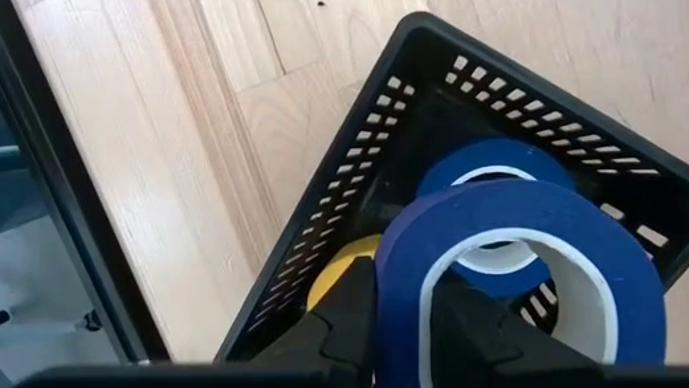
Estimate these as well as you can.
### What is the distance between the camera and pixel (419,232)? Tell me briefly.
Judging by eye, pixel (419,232) is 9.4 centimetres from the camera.

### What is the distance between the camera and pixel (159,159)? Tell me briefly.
Judging by eye, pixel (159,159) is 21.4 centimetres from the camera.

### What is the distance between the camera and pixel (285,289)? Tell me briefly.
Judging by eye, pixel (285,289) is 17.6 centimetres from the camera.

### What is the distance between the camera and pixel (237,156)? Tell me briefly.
Judging by eye, pixel (237,156) is 20.4 centimetres from the camera.

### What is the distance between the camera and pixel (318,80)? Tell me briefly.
Judging by eye, pixel (318,80) is 18.9 centimetres from the camera.

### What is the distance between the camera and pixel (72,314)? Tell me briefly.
Judging by eye, pixel (72,314) is 124.6 centimetres from the camera.

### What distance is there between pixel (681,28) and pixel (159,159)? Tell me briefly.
Straight-line distance, pixel (681,28) to pixel (159,159): 22.8 centimetres.

